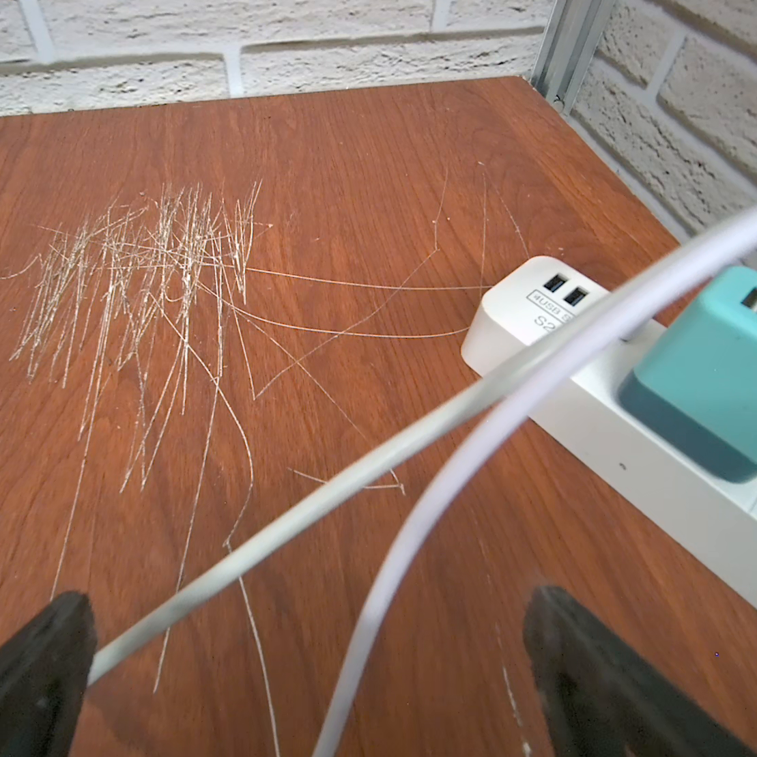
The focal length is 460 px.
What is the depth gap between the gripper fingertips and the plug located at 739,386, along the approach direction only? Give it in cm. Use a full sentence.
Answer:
The axial distance from the jaws to the plug located at 739,386 is 5.4cm.
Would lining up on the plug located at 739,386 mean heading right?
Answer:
yep
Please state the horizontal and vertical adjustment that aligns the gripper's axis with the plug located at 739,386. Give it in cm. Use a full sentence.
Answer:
To line the gripper up with the plug located at 739,386 in its own frame, it should move 12.3cm right and 2.1cm up.
